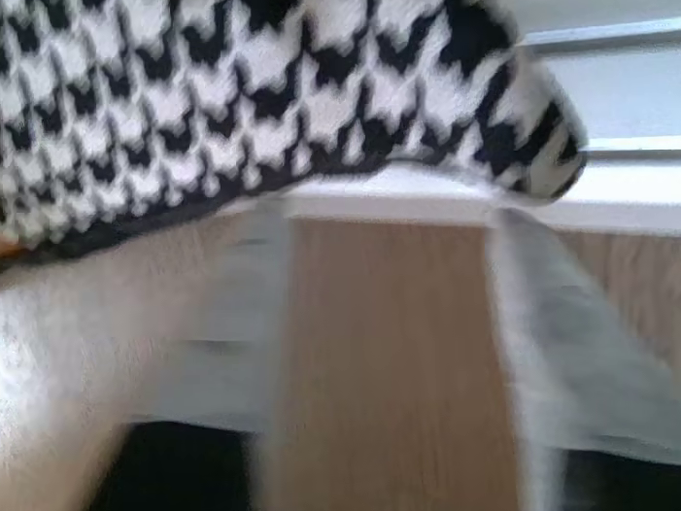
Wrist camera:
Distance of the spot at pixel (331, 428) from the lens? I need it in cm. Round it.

It's roughly 43 cm from the lens.

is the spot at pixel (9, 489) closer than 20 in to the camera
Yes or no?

No.

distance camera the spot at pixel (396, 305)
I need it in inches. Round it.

The depth is 15 in.

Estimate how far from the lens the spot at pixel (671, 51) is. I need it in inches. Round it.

Its depth is about 8 in.

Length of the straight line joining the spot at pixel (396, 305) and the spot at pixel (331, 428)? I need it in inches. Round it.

5 in

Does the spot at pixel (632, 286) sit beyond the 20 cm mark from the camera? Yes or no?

Yes.

